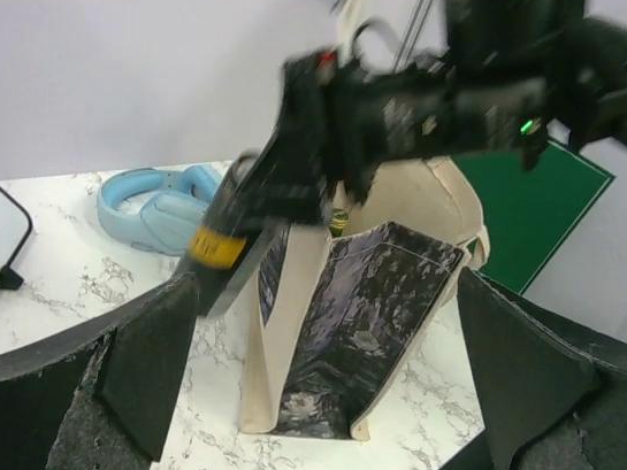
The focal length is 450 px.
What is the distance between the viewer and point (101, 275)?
25.14 inches

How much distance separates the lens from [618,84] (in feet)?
0.749

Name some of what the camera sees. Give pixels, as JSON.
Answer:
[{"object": "yellow band", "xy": [219, 248]}]

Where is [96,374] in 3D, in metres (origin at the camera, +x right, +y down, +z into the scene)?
(-0.042, 0.027, 0.088)

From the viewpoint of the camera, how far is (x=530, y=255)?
0.737m

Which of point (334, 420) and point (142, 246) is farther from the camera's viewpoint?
point (142, 246)

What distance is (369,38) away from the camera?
3.208ft

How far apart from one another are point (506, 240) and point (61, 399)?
78.2cm

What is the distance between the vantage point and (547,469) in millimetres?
87

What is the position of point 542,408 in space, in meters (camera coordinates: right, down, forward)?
(0.046, 0.035, 0.088)

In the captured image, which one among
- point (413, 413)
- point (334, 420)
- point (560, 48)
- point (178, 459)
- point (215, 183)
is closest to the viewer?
point (560, 48)

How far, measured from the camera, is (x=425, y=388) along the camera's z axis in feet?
2.109

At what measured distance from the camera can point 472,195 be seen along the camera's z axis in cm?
53.9

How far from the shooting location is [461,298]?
14.4 cm

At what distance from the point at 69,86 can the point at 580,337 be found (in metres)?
0.785

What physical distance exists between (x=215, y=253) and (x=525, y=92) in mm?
230

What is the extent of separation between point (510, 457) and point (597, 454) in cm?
4.0

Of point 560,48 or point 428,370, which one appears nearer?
point 560,48
